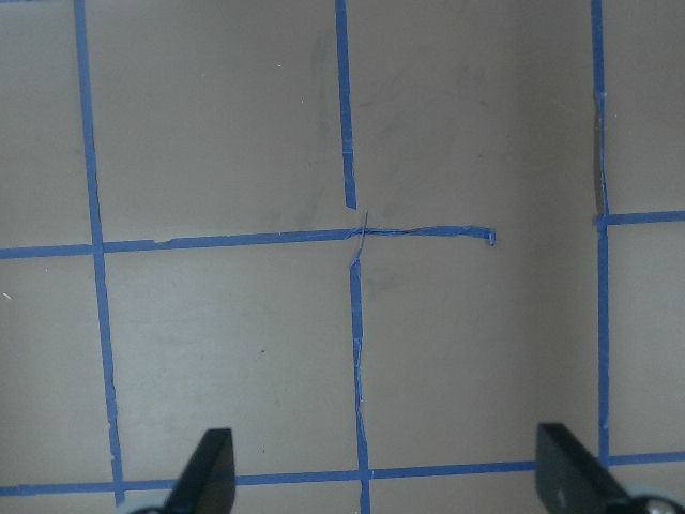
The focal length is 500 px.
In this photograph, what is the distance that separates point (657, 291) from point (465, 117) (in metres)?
0.25

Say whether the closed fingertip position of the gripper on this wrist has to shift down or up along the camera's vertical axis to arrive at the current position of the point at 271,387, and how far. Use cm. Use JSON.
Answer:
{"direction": "down", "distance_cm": 6.8}

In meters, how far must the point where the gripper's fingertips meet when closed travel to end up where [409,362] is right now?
0.33

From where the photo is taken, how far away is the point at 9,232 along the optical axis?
47.7 centimetres

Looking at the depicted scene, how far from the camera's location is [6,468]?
1.623 feet

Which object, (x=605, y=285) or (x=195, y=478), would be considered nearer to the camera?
(x=195, y=478)

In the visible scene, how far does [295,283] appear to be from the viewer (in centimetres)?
48.0

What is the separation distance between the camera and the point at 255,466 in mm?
494

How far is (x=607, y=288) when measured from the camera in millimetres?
479

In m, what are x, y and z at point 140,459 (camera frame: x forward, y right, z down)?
(0.493, -0.202, 0.200)

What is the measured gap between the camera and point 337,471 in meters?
0.49

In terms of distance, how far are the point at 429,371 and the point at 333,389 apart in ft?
0.32

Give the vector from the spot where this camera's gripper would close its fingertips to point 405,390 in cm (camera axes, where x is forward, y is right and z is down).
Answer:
(32.7, 4.8, 7.1)

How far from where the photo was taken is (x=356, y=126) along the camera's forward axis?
1.534 feet

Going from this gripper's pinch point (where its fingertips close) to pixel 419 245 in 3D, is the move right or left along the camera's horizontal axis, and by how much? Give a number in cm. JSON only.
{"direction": "right", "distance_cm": 6.0}

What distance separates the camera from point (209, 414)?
19.28 inches

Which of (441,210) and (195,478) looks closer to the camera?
(195,478)

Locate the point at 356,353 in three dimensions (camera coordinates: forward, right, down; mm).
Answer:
(484, 13, 92)

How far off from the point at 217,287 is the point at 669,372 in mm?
449

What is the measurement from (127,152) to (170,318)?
6.43 inches

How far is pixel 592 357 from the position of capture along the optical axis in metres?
0.48

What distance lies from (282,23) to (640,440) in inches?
20.97

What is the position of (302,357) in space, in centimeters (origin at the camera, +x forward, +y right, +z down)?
(48.5, -4.0, 9.5)

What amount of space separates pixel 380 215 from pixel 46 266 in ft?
1.07

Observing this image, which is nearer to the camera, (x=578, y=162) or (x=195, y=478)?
(x=195, y=478)
